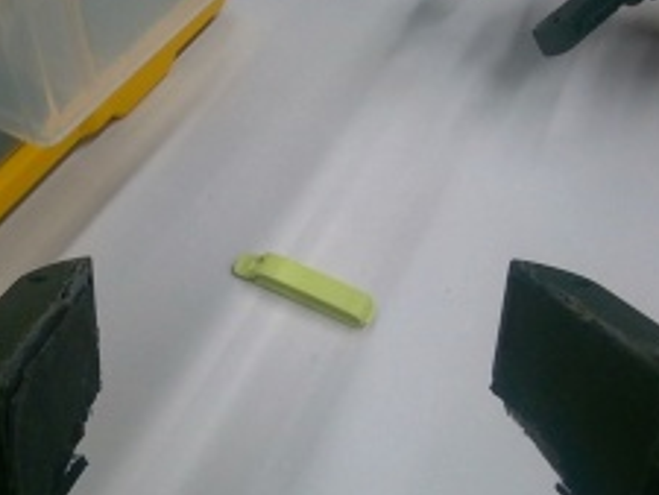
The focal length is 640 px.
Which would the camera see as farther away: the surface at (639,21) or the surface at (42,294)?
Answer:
The surface at (639,21)
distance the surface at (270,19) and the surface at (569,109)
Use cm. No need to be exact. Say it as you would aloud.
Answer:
Twenty centimetres
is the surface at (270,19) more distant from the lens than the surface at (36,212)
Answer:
Yes
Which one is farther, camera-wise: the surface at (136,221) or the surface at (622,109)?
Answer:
The surface at (622,109)
